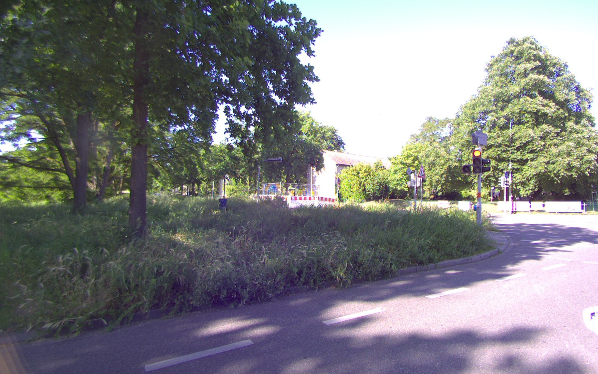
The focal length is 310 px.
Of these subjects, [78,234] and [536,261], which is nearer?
[78,234]

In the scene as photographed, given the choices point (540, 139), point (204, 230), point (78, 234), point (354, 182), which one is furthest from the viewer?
point (354, 182)

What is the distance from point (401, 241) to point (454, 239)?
2058 millimetres

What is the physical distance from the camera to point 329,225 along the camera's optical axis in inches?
315

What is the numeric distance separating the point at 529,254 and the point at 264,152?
2648 centimetres

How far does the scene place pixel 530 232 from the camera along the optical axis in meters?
12.5

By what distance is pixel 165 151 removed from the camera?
30345 mm

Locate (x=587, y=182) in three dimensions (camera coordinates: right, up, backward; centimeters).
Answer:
(2524, 61, -2707)

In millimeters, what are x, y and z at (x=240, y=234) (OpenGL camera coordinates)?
(-1176, -839, -5930)

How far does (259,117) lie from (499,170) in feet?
98.7

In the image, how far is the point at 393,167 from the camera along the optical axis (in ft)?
137

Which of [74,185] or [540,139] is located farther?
[540,139]

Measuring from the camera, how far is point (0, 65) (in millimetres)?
3170

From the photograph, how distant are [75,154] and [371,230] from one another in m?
11.6

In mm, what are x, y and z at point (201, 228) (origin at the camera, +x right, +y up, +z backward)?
(-2552, -955, -7815)

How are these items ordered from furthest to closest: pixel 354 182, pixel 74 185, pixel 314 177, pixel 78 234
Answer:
1. pixel 314 177
2. pixel 354 182
3. pixel 74 185
4. pixel 78 234

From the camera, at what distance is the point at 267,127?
727 cm

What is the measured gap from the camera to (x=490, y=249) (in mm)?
8433

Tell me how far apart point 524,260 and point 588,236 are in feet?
21.1

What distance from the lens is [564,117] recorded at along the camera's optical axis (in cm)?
2847

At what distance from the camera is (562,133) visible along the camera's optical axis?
25.9m

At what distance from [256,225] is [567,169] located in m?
28.6
